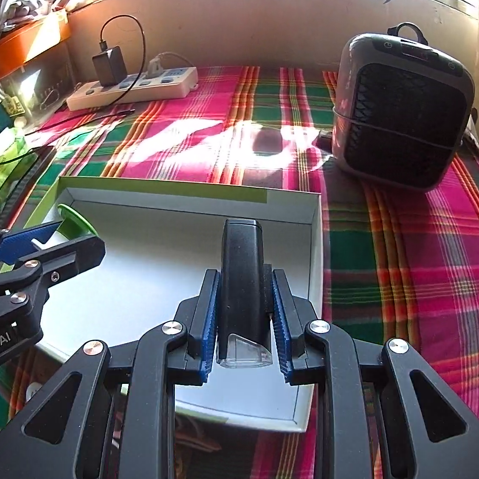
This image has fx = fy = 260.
Quick check: width of the black bike light located at [242, 316]?
My estimate is 18 mm.
Which is further off, the black bike light located at [242, 316] or the small heater located at [405, 98]?
The small heater is the more distant one.
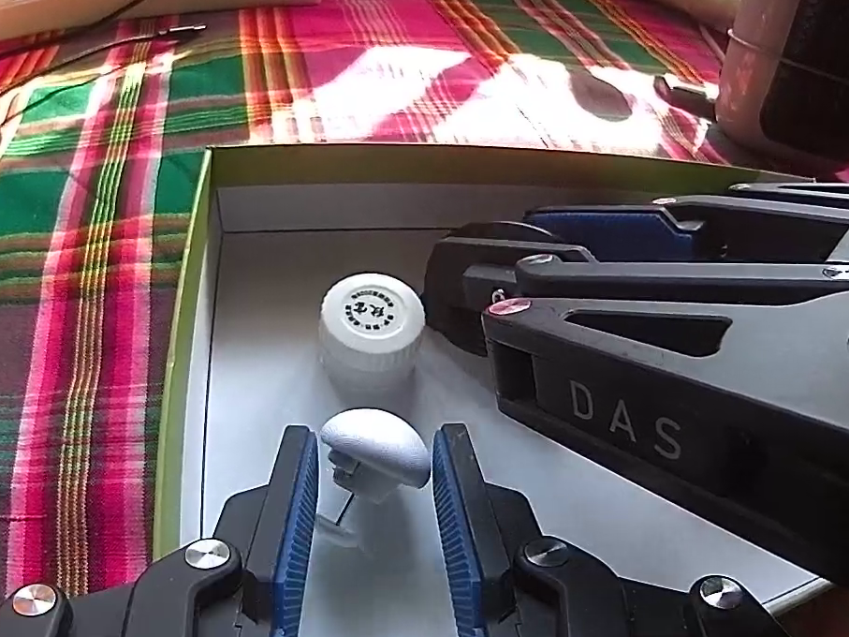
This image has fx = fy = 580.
Quick check: width of the white bottle cap located at [371, 312]?
My estimate is 25 mm.
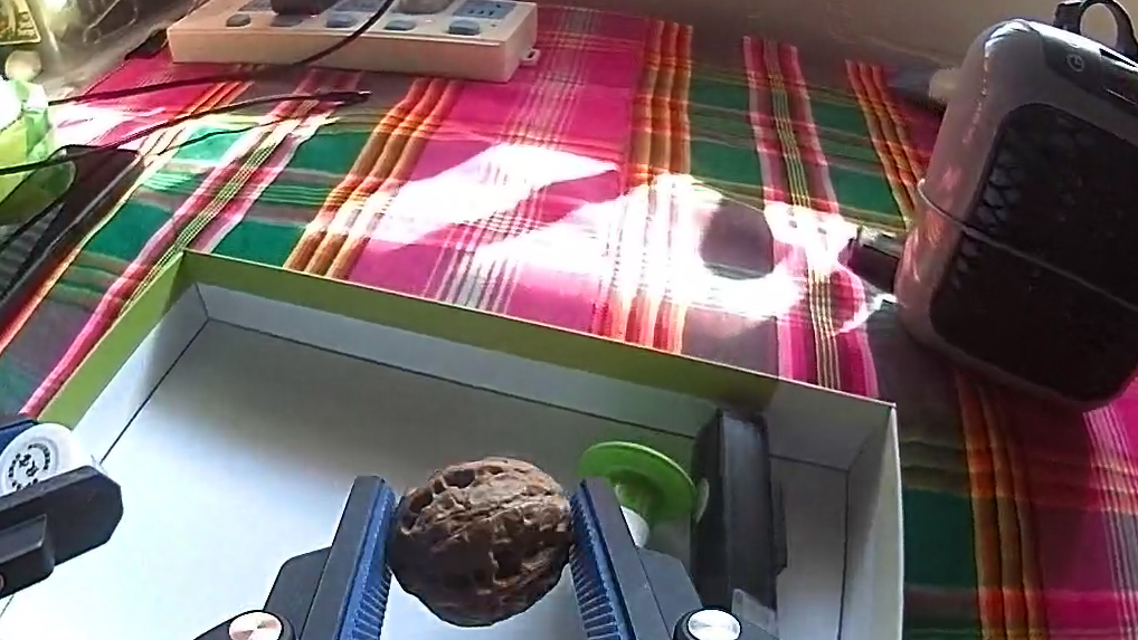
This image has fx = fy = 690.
Quick check: width of the bumpy walnut located at [482, 541]?
My estimate is 30 mm.
